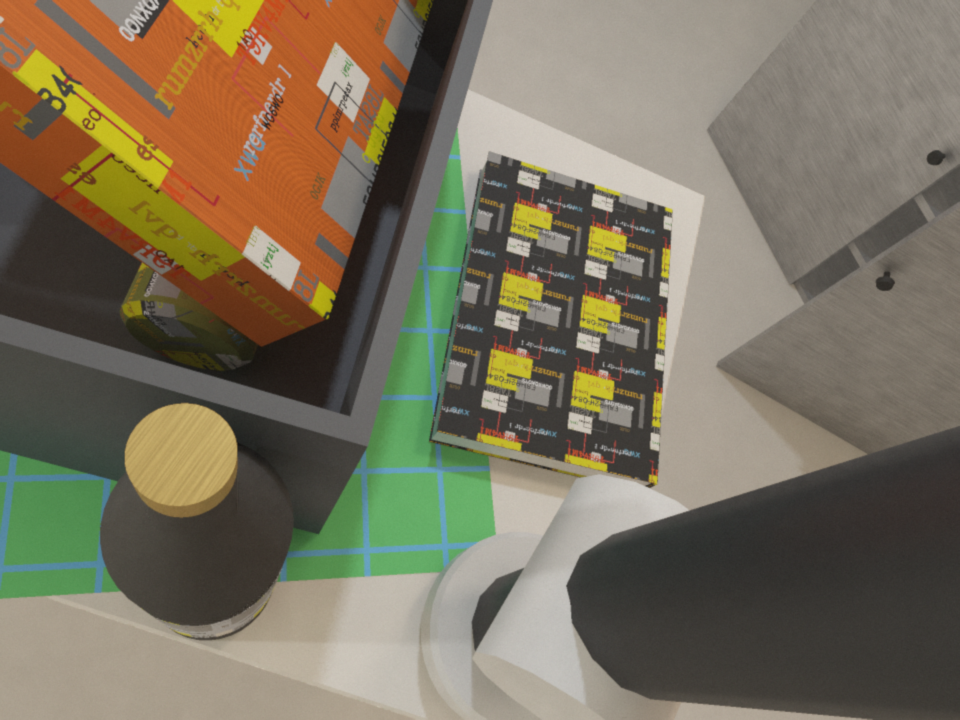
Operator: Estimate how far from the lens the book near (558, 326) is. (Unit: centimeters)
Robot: 59.6
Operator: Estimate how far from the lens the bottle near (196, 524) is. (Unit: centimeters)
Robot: 24.6
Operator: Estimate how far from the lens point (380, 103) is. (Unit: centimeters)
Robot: 47.9
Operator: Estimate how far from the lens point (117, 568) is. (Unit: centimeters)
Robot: 30.0
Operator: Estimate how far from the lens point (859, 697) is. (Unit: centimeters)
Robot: 20.6
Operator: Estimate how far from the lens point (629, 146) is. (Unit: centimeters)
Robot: 183.3
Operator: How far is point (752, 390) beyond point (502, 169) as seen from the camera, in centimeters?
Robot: 103.4
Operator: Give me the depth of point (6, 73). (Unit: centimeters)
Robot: 29.4
